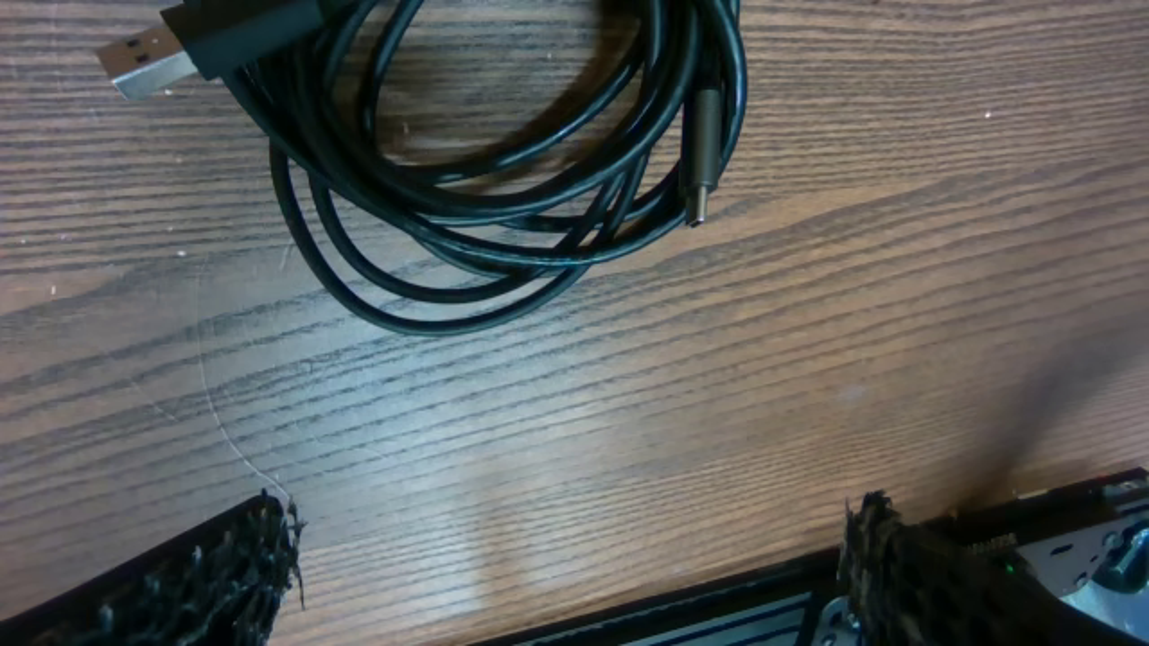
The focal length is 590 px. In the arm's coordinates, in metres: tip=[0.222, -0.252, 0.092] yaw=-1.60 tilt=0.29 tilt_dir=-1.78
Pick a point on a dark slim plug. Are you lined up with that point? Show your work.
Dark slim plug: pixel (706, 153)
Where the gripper would land: (485, 283)
Offset right in the picture: about 0.043 m
Offset up in the picture: about 0.047 m
Picture right, in the arm's axes = (cos(yaw), sin(yaw)) = (cos(-1.60), sin(-1.60)) = (-0.029, -1.000)
Picture up, in the arm's axes = (-sin(yaw), cos(yaw)) = (1.000, -0.029)
Move = offset right * picture right + offset up * picture up = 0.043 * (-0.029, -1.000) + 0.047 * (1.000, -0.029) = (0.046, -0.044) m
Goal = tip + move = (0.222, -0.252) + (0.046, -0.044) = (0.268, -0.296) m
Distance to move = sqrt(0.046^2 + (-0.044)^2) = 0.064 m
Lined up (within 0.02 m)? 0.064 >= 0.02, so no
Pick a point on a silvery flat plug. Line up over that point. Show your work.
Silvery flat plug: pixel (146, 65)
Where the gripper would land: (485, 283)
Offset right in the picture: about -0.060 m
Offset up in the picture: about 0.065 m
Picture right, in the arm's axes = (cos(yaw), sin(yaw)) = (cos(-1.60), sin(-1.60)) = (-0.029, -1.000)
Picture up, in the arm's axes = (-sin(yaw), cos(yaw)) = (1.000, -0.029)
Move = offset right * picture right + offset up * picture up = -0.060 * (-0.029, -1.000) + 0.065 * (1.000, -0.029) = (0.067, 0.058) m
Goal = tip + move = (0.222, -0.252) + (0.067, 0.058) = (0.289, -0.194) m
Distance to move = sqrt(0.067^2 + 0.058^2) = 0.089 m
Lined up before the move (within 0.02 m)? 0.089 >= 0.02, so no
